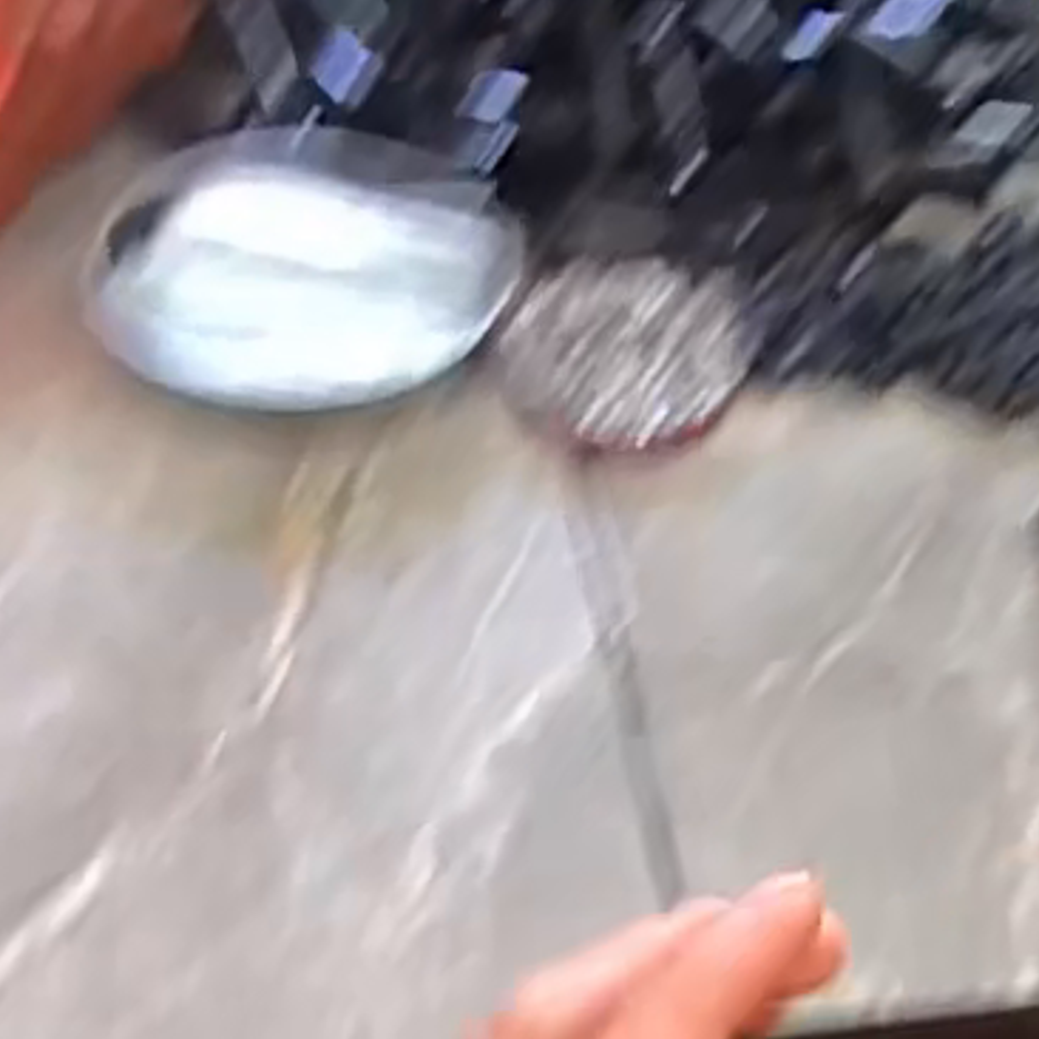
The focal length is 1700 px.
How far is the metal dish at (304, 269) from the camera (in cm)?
59.4
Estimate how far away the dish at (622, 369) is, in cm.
59.7
